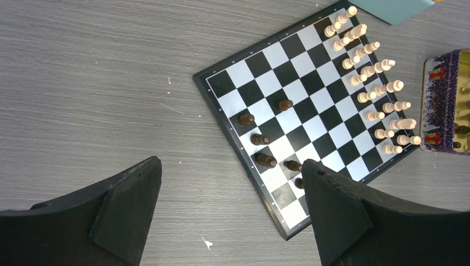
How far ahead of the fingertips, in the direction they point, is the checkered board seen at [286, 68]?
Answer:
About 227 millimeters.
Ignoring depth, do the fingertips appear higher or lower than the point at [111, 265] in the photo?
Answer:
Higher.
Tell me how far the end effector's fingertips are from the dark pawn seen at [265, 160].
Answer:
About 170 millimeters.
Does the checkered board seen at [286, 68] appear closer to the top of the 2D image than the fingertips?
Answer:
Yes.
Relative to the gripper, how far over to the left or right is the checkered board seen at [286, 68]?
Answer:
Right by 80 millimeters.
